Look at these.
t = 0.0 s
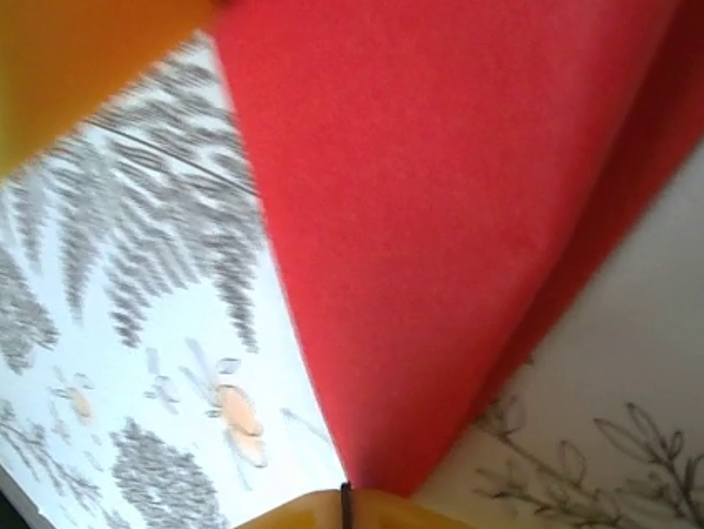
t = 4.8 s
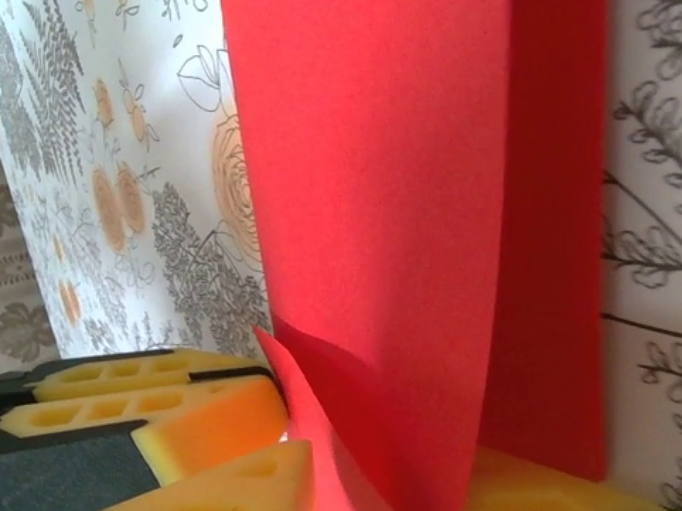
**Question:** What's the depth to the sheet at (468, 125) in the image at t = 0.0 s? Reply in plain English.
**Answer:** 63 millimeters or so.

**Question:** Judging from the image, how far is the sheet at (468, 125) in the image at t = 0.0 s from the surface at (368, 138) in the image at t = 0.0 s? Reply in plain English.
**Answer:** About 13 millimeters, straight-line.

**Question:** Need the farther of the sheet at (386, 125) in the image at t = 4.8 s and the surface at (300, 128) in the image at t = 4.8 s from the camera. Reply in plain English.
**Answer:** The surface at (300, 128) in the image at t = 4.8 s is the farther one.

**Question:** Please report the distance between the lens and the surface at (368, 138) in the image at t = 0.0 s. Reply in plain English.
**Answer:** I'd say 71 millimeters.

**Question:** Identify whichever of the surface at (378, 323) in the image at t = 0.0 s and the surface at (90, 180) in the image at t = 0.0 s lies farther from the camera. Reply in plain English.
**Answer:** The surface at (90, 180) in the image at t = 0.0 s is further away.

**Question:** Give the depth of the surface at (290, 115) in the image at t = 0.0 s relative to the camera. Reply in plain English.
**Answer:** Around 78 millimeters.

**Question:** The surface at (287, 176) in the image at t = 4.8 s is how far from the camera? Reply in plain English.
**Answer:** About 115 millimeters from the camera.

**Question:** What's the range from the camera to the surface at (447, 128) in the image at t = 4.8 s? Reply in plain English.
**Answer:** 75 millimeters from the camera.

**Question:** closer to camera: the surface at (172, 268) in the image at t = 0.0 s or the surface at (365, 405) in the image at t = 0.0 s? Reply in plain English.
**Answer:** the surface at (365, 405) in the image at t = 0.0 s

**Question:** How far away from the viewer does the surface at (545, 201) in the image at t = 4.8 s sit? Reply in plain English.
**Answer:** Close to 70 millimeters.

